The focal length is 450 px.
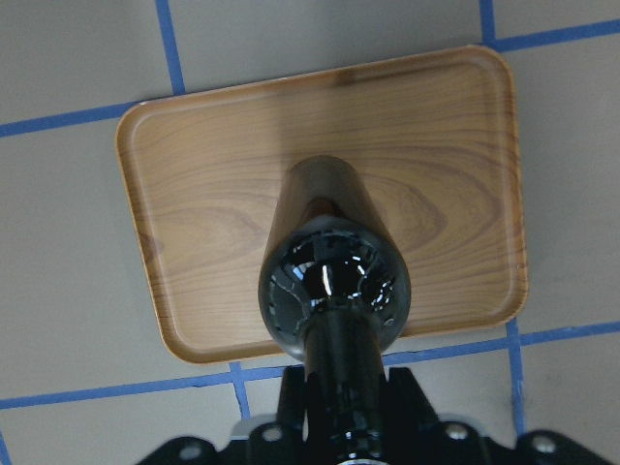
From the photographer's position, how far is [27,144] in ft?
1.205

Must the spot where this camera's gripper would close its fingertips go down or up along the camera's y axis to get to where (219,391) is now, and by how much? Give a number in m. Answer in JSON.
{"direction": "down", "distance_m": 0.087}

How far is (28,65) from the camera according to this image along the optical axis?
0.355 meters

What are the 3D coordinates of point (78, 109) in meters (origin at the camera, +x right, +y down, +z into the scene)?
(-0.190, -0.098, 0.360)

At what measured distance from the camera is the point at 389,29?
1.117ft

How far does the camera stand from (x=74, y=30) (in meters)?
0.349

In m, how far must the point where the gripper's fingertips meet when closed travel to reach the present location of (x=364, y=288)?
0.044

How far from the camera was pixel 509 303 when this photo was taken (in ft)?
1.229

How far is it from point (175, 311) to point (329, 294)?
0.811 feet

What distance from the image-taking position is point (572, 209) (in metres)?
0.363

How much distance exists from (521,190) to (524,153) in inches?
1.15

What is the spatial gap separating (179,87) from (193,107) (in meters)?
0.019

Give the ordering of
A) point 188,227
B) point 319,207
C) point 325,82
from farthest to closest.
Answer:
1. point 188,227
2. point 325,82
3. point 319,207

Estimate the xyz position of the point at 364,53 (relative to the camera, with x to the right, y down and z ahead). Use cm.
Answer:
(3.9, -13.7, 34.4)

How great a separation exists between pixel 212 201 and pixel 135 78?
11.4 centimetres

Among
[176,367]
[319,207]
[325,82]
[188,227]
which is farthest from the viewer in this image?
[176,367]

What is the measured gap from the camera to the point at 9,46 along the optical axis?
1.157 feet

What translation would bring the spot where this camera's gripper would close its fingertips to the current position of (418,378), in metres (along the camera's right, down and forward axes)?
(0.080, 0.071, 0.236)

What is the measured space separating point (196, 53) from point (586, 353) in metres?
0.411

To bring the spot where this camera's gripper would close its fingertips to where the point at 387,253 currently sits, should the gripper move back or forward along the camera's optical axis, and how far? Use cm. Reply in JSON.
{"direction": "forward", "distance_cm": 3.4}

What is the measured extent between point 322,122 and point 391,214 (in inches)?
3.65

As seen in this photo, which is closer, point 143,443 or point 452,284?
point 452,284

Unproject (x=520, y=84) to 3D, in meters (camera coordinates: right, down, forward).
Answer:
(0.159, -0.113, 0.345)

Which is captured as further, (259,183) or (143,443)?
(143,443)

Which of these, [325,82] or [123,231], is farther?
[123,231]

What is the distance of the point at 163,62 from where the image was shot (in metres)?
0.351

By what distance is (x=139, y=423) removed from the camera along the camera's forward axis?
415 millimetres
